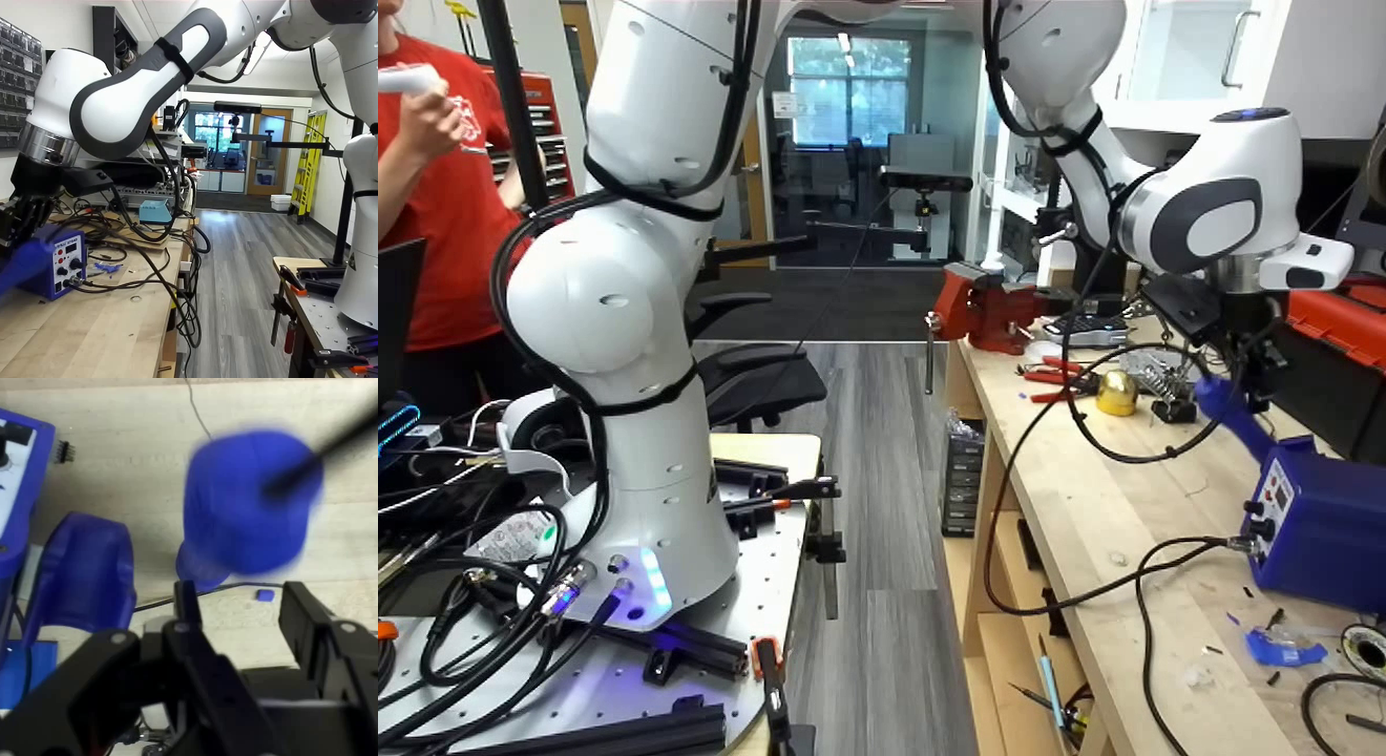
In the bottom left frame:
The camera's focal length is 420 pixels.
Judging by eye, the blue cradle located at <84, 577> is 21.9 centimeters from the camera.
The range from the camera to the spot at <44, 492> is 29.3 centimeters.
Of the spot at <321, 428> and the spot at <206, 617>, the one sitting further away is the spot at <206, 617>.
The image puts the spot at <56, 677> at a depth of 9.9 centimeters.
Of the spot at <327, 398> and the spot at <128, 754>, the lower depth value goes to the spot at <327, 398>.
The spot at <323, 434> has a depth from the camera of 29.4 centimeters.
